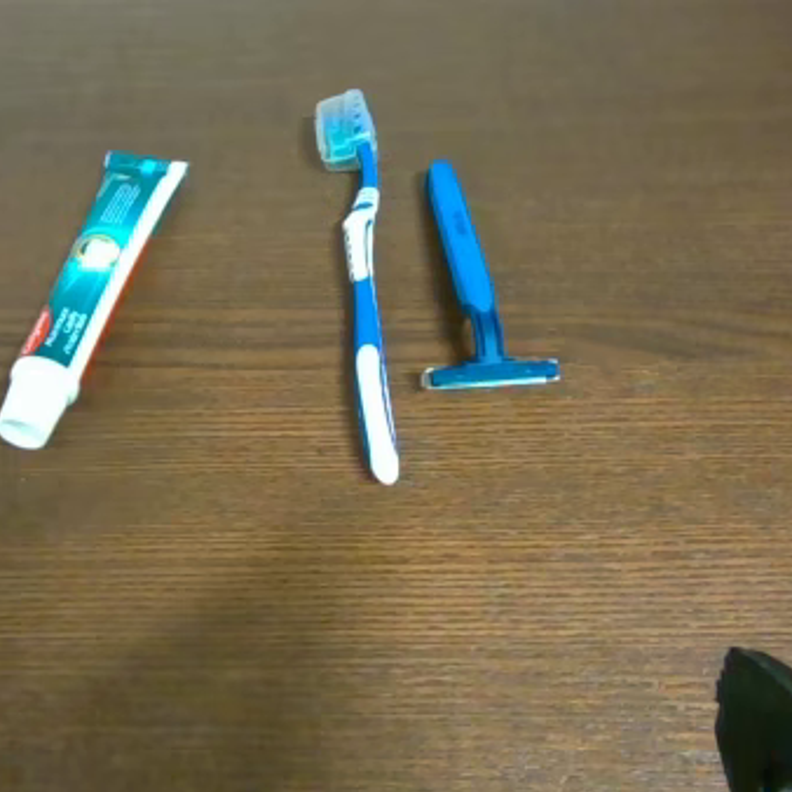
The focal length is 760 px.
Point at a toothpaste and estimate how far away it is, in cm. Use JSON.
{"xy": [141, 179], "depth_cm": 30.9}
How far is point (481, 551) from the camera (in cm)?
22.1
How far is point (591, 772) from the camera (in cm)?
18.6
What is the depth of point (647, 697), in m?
0.196
